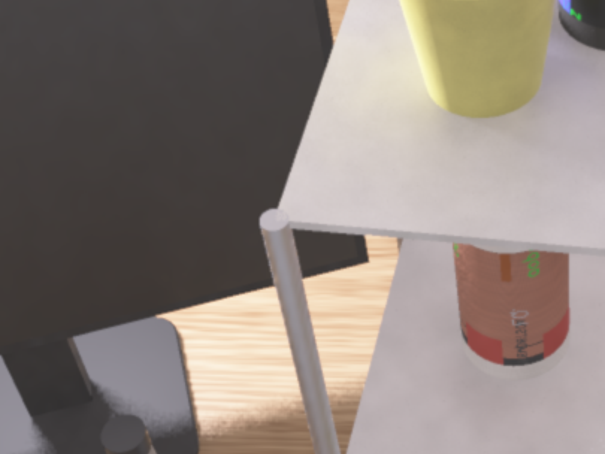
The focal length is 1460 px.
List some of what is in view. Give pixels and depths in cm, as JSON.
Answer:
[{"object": "cup", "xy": [481, 32], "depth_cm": 68.1}, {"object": "monitor", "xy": [81, 191], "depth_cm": 107.4}]

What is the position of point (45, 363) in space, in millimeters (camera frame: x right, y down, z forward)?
(-213, 113, 1216)

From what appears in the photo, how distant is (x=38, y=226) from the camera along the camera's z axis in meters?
1.090

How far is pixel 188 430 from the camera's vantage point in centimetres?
122.7

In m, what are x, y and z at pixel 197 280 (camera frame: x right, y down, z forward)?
(-0.083, 0.042, 1.166)

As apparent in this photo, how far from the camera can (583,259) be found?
0.981 metres

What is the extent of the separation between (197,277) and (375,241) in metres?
0.245

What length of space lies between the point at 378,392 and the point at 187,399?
35.4 cm

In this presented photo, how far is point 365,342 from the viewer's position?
1.277 metres

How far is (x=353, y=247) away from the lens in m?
1.176

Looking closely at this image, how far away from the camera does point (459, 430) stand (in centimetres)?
90.2

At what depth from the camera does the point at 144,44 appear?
0.990 m

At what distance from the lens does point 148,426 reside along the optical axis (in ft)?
4.057
